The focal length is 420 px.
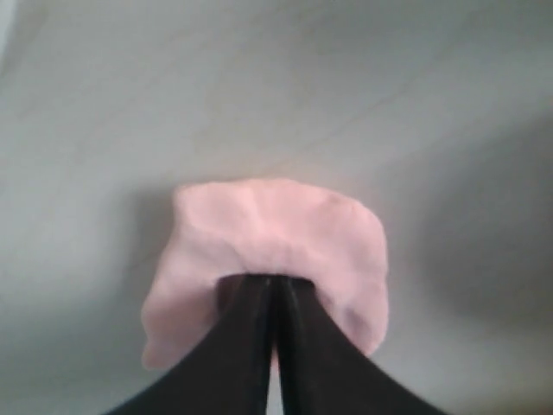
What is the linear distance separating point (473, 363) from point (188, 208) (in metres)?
0.097

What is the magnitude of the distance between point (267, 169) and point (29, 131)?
66mm

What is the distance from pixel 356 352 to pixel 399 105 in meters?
0.059

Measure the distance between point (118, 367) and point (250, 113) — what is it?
9.9cm

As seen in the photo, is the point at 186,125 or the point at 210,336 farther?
the point at 186,125

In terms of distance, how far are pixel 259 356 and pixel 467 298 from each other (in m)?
0.074

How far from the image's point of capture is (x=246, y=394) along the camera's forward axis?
6.2cm

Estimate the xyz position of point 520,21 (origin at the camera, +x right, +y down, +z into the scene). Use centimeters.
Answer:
(5.5, -3.7, 9.6)

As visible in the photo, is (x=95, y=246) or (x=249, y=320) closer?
(x=249, y=320)

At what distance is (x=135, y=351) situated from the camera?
0.466 feet

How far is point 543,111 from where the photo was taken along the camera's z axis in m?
0.102

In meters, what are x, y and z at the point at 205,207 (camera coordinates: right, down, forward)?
(-0.018, 0.005, 0.108)

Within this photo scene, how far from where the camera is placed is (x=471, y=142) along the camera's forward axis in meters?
0.106

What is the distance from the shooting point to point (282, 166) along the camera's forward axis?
11.3 centimetres

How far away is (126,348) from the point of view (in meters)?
0.142

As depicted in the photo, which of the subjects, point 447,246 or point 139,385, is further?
point 139,385

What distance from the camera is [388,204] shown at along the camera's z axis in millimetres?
114

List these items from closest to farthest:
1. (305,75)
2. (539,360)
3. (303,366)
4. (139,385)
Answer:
(303,366) → (305,75) → (539,360) → (139,385)

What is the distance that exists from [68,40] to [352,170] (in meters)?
0.079

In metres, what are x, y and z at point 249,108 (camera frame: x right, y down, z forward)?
(-0.007, -0.020, 0.109)

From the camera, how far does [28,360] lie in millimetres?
148

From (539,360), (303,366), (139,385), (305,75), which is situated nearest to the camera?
(303,366)

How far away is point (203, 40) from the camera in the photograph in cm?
10.4
